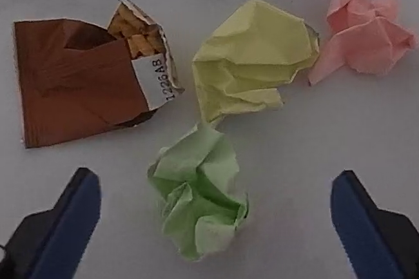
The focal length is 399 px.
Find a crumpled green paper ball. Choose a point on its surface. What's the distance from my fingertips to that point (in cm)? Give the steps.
Where the fingertips would meet: at (213, 185), depth ≈ 13.1 cm
Crumpled green paper ball: at (201, 200), depth ≈ 12.2 cm
Ahead = object depth - fingertip depth = 12.2 - 13.1 = -0.9 cm
Right of the fingertips ≈ -0.4 cm
Down from the fingertips ≈ 0.3 cm
Total distance = sqrt(ahead^2 + right^2 + down^2) = sqrt((-0.9)^2 + (-0.4)^2 + 0.3^2) = 1.0 cm
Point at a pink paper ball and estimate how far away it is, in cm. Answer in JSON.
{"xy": [369, 39], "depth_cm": 15.4}
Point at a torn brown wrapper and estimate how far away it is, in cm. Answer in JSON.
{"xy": [86, 81], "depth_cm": 14.5}
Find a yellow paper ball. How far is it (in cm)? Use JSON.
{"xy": [254, 58], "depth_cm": 14.6}
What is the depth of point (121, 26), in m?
0.156
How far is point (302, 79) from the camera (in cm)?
16.6
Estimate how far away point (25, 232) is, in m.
0.080
